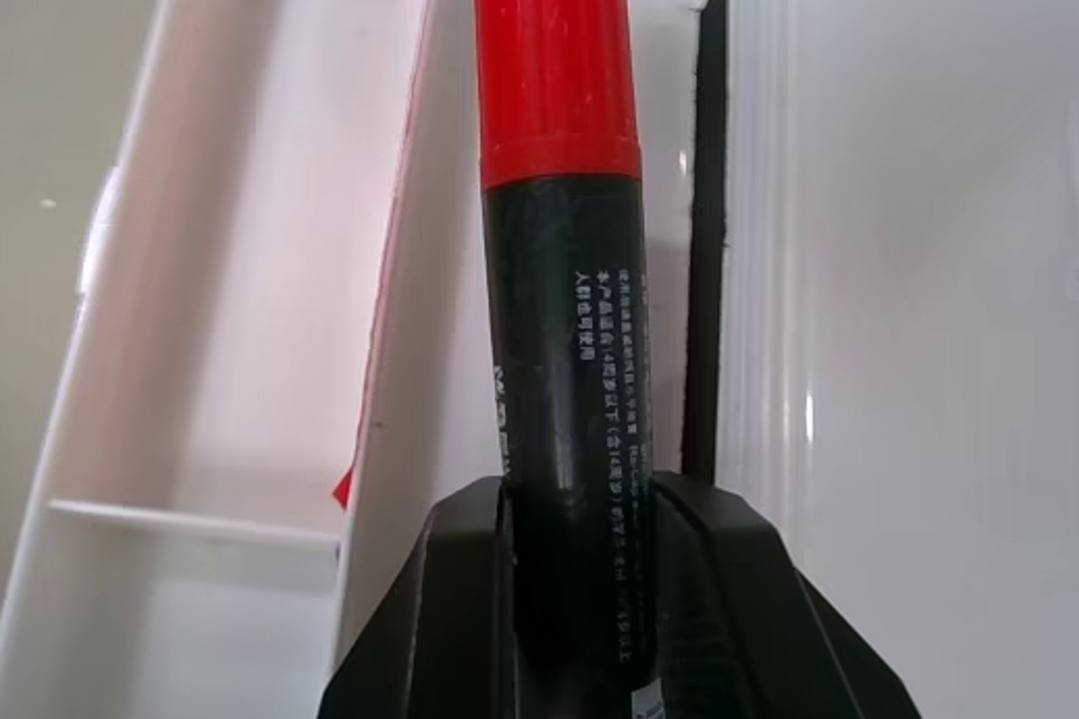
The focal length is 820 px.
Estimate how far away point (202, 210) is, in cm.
12.8
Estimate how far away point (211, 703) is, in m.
0.112
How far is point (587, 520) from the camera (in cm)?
9.1
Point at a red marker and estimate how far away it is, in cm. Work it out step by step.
Position in the image: (564, 352)
Edge pixels: (499, 435), (649, 428)
Size in pixels = √((649 - 499)² + (435 - 428)²) = 150 px
Real size ≈ 1.7 cm
Depth = focal length × real size / size in pixels = 820 × 1.7 / 150 = 9.3 cm
